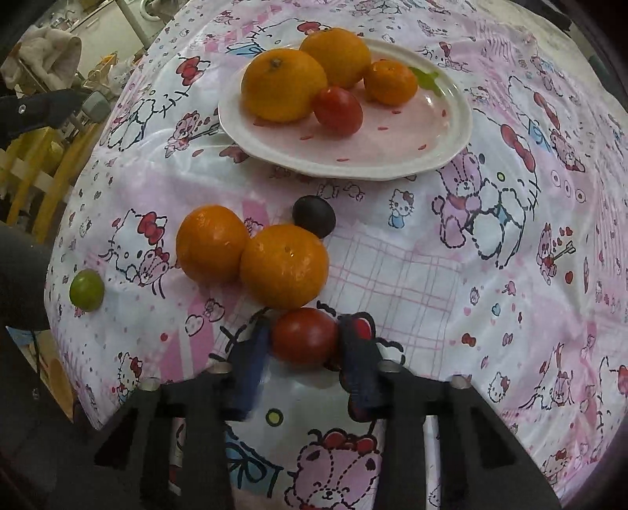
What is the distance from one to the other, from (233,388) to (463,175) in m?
0.176

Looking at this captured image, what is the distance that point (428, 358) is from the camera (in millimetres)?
104

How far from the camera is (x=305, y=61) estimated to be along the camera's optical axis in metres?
0.122

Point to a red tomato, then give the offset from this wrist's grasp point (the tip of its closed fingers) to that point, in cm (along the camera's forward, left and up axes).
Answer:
[304, 335], offset (-2.8, 0.1, 0.4)

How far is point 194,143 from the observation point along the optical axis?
165 mm

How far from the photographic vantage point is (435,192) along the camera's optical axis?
0.432 ft

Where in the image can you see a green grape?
[86,290]

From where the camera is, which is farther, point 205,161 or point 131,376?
point 205,161

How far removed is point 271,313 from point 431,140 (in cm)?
15.6

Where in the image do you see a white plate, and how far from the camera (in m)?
[451, 130], 0.130 m

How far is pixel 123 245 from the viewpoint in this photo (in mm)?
141

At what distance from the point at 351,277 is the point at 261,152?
0.293 feet

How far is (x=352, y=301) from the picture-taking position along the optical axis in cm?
12.6

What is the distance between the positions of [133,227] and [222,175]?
7.8 centimetres

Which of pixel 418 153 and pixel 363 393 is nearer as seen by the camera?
pixel 363 393

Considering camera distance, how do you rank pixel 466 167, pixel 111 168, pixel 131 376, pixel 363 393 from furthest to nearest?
pixel 111 168 → pixel 466 167 → pixel 131 376 → pixel 363 393

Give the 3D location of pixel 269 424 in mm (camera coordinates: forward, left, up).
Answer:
(97, 17, -79)

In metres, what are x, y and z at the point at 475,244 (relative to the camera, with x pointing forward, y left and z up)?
(0.120, -0.104, 0.010)

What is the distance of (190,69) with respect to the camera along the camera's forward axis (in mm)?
175

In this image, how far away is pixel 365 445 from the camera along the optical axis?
0.088 metres
